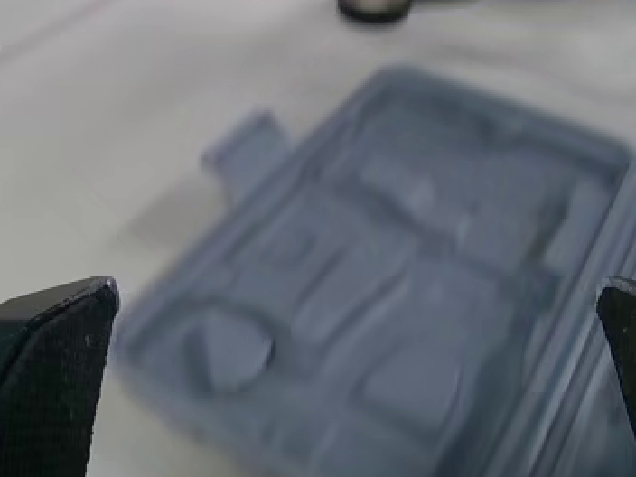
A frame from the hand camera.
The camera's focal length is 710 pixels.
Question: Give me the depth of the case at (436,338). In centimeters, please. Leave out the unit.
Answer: 23.6

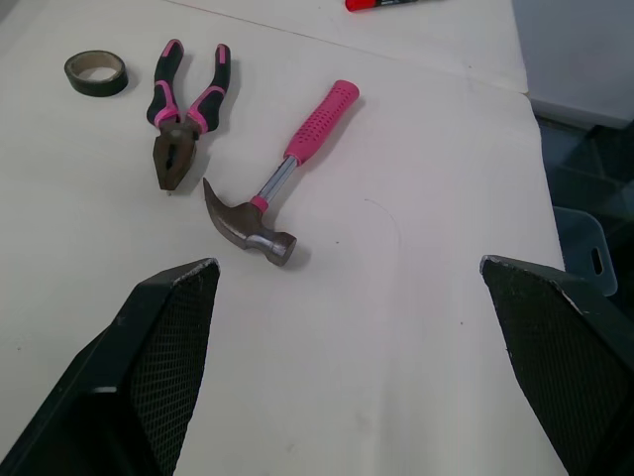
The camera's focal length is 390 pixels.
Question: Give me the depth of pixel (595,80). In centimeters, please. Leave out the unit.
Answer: 86.4

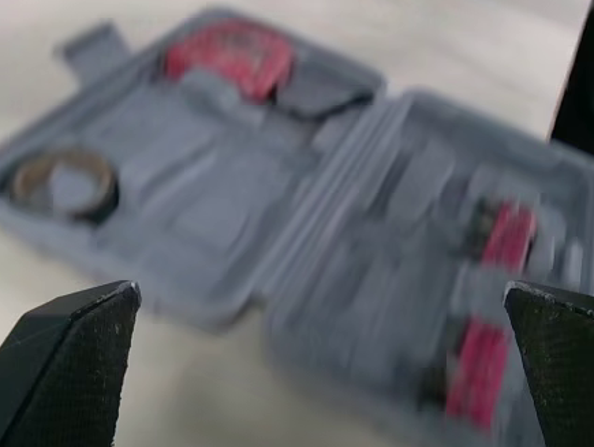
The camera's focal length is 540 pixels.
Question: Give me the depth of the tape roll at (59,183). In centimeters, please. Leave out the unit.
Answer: 22.1

